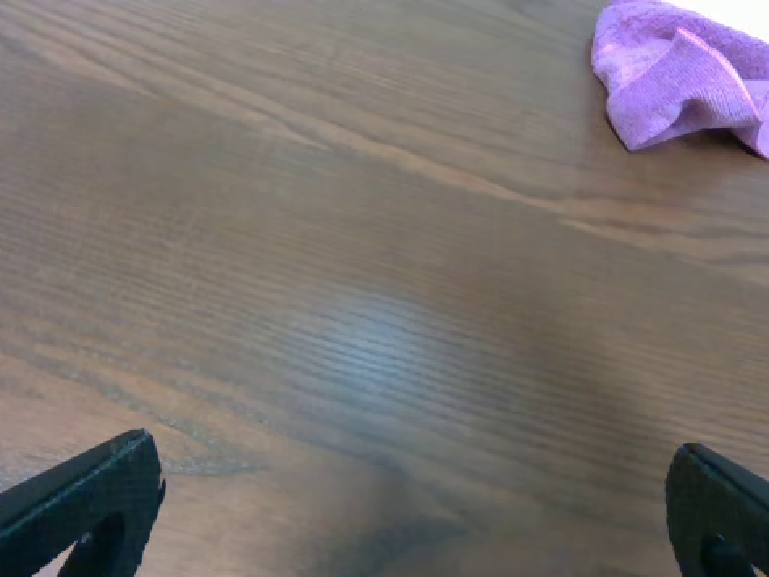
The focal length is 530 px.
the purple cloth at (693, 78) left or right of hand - Right
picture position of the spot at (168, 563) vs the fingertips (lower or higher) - Lower
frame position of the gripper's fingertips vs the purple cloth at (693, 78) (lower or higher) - Lower
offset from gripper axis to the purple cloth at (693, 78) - Right: 17 cm, then up: 6 cm
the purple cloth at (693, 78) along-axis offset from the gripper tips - 28 cm
